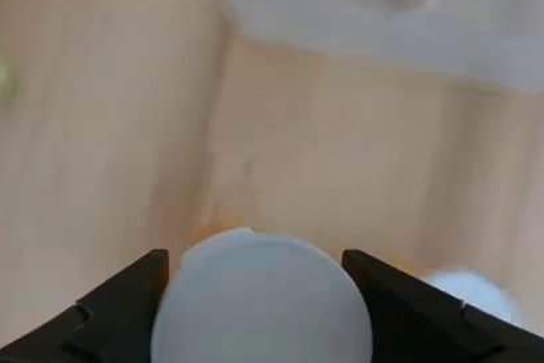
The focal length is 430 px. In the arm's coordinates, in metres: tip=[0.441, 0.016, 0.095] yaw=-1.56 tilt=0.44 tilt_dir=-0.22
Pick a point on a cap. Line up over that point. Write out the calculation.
Cap: pixel (260, 330)
Where the gripper would land: (262, 265)
Offset right in the picture ≈ -0.006 m
Offset up in the picture ≈ -0.009 m
Picture right, in the arm's axes = (cos(yaw), sin(yaw)) = (cos(-1.56), sin(-1.56)) = (0.011, -1.000)
Picture up, in the arm's axes = (-sin(yaw), cos(yaw)) = (1.000, 0.011)
Move = offset right * picture right + offset up * picture up = -0.006 * (0.011, -1.000) + (-0.009) * (1.000, 0.011) = (-0.009, 0.006) m
Target = tip + move = (0.441, 0.016) + (-0.009, 0.006) = (0.432, 0.022) m
Length of the move = sqrt((-0.009)^2 + 0.006^2) = 0.011 m
Lined up before the move (within 0.02 m)? 0.011 < 0.02, so yes
